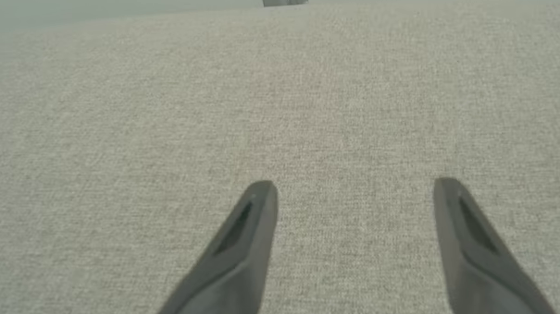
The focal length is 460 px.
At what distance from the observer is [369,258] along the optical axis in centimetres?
17.7

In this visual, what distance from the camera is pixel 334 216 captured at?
0.20 meters

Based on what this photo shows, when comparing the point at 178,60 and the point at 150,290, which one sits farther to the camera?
the point at 178,60

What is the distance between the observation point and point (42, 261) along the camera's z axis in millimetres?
209

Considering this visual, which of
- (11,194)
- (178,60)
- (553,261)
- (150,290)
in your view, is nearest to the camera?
(553,261)

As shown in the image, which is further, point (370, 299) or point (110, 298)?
point (110, 298)

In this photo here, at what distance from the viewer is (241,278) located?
88mm

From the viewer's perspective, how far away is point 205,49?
342 millimetres

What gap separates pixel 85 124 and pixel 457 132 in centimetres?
21.2

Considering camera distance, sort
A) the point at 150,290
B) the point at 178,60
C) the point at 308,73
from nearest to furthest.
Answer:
the point at 150,290
the point at 308,73
the point at 178,60

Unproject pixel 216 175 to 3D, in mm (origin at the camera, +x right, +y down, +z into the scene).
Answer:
(-30, 9, 228)

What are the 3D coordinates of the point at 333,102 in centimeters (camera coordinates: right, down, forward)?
(3.1, -3.1, 25.7)

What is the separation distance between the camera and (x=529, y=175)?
0.634 feet

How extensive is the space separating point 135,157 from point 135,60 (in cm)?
12.1

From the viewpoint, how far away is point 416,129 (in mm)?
228

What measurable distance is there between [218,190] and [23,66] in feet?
0.80

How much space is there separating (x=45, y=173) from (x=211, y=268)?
20.1 cm

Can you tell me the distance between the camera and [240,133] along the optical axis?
9.83 inches

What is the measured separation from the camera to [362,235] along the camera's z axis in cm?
18.6

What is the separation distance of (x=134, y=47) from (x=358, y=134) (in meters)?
0.22

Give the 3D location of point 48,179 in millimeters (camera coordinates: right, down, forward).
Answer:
(-118, 12, 250)

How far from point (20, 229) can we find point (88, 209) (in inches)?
1.24

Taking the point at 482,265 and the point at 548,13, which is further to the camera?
the point at 548,13
